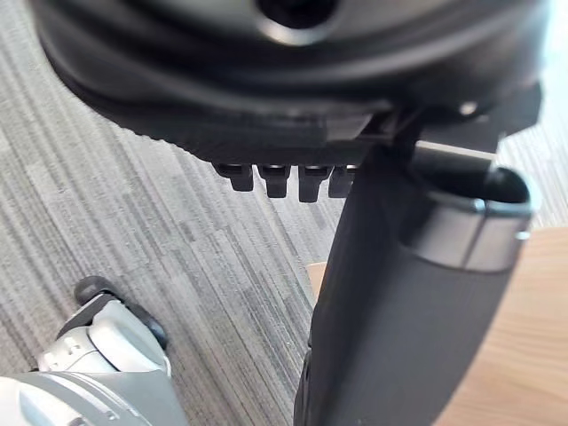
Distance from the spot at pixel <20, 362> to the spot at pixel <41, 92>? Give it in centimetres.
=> About 46.6 centimetres.
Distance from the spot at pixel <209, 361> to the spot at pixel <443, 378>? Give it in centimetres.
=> About 59.4 centimetres.
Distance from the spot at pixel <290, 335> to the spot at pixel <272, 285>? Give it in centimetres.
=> About 12.9 centimetres.
